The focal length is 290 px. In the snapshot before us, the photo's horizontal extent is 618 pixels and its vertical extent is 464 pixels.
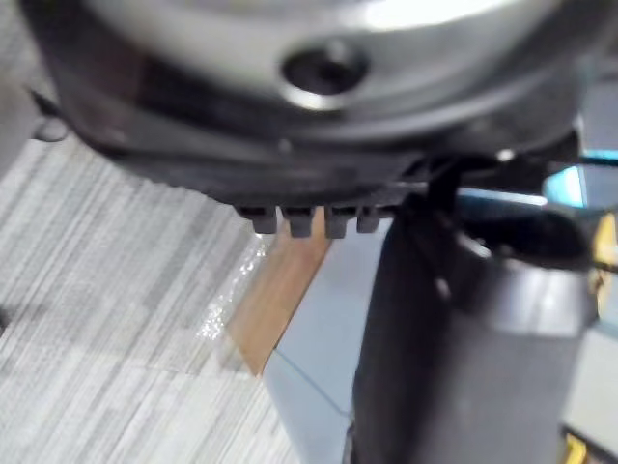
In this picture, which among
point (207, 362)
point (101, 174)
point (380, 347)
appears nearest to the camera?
point (380, 347)

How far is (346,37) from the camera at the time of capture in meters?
0.036

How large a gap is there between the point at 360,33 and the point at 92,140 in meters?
0.048

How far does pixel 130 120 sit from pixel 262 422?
53.71 inches

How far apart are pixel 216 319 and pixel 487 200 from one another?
87.9 centimetres

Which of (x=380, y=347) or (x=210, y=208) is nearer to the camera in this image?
(x=380, y=347)

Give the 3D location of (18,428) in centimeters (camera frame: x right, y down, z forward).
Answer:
(-70.7, 42.0, 64.5)

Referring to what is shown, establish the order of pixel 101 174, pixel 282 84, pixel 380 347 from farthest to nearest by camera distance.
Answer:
1. pixel 101 174
2. pixel 380 347
3. pixel 282 84

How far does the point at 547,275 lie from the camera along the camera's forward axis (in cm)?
4.3

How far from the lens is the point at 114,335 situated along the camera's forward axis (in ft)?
2.287

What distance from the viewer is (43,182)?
1.786 ft

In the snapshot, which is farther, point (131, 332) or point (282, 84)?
point (131, 332)

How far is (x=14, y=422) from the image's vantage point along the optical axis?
0.636 metres

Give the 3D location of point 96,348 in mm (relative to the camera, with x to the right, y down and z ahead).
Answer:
(-538, 239, 684)

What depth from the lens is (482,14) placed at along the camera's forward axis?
0.035 meters

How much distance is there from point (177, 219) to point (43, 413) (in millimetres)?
553

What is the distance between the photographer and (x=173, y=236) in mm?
694

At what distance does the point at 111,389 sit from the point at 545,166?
3.196 ft

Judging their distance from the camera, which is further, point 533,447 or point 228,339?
point 228,339

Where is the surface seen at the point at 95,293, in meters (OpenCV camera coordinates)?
(-0.509, 0.102, 0.645)

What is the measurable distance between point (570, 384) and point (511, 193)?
3.4 centimetres

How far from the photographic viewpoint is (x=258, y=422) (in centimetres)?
116.3

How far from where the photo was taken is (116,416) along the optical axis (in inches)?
30.33
